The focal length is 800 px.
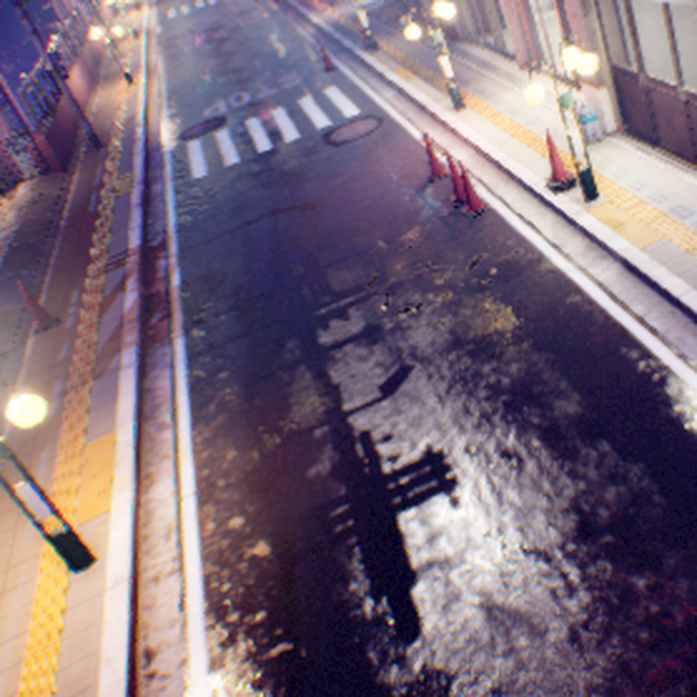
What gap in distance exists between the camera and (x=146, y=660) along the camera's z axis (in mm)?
8007

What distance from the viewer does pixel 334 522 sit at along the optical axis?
8369 millimetres

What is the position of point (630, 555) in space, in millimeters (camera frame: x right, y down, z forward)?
(2343, 1687, 6575)

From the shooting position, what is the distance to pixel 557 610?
6.51 metres

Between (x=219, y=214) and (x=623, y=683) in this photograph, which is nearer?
(x=623, y=683)

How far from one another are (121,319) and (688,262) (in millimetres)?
8758

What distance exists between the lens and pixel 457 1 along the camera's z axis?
62.8ft

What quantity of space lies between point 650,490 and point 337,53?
20641 mm

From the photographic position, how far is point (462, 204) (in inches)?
507

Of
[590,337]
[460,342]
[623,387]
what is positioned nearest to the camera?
[623,387]

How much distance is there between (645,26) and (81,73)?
77.2ft

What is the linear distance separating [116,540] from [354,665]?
328 centimetres

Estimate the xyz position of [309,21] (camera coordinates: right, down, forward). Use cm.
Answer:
(-143, -1263, 3036)

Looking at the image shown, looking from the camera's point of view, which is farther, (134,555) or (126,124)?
(126,124)

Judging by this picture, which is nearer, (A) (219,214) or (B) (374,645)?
(B) (374,645)

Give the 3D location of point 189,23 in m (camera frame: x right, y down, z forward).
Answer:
(-7.54, -15.98, 39.75)

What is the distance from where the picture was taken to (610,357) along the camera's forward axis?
853 cm

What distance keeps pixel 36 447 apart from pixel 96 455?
1.14m

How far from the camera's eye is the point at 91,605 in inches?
338

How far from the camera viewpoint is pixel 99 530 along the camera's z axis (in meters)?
9.47

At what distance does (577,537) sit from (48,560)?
5.48 metres

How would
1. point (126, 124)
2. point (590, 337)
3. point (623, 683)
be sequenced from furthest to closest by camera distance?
point (126, 124)
point (590, 337)
point (623, 683)

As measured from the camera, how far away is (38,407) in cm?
803
